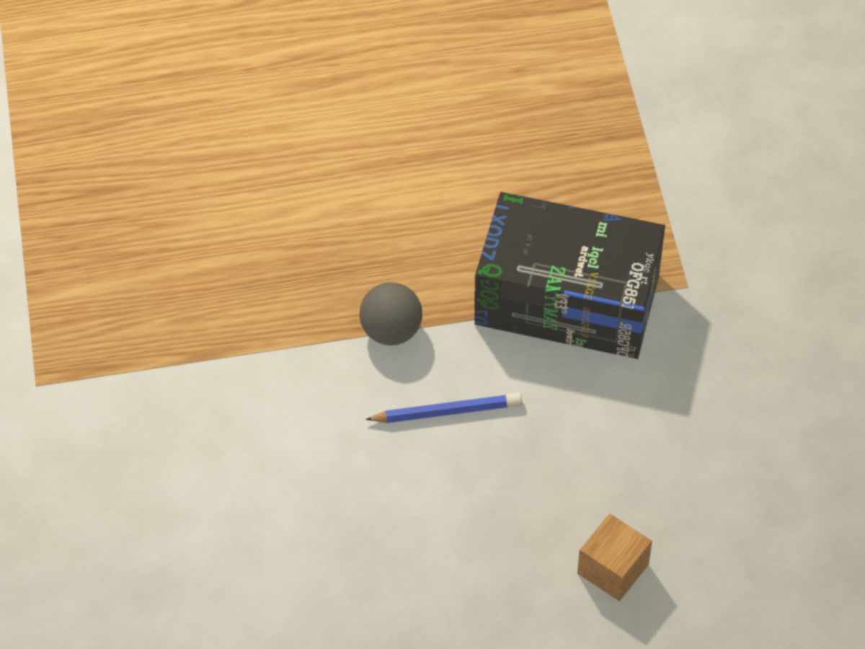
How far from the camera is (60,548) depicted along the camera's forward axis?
152.6 centimetres

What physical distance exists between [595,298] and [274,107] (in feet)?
1.021

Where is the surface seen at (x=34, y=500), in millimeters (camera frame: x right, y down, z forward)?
(-260, 115, 1545)

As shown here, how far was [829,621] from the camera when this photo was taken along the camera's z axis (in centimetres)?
149.2

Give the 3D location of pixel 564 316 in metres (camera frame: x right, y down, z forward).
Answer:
(0.088, -0.006, 1.578)

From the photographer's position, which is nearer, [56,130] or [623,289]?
[623,289]

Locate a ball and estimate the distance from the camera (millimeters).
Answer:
[391, 314], 1575 millimeters

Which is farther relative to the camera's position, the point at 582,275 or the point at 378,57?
the point at 378,57

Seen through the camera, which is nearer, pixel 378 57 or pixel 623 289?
pixel 623 289

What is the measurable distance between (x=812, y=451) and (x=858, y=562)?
0.086 metres

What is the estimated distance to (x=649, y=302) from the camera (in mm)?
1594

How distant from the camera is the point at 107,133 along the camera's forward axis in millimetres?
1710

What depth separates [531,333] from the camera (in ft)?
5.270

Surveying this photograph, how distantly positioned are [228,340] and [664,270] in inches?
12.01

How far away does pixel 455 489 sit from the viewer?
1547 mm

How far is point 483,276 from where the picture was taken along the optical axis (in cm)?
156.5

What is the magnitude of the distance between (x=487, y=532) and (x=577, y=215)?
8.86 inches

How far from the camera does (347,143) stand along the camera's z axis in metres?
1.703

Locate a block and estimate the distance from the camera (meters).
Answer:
(614, 557), 1.482 meters
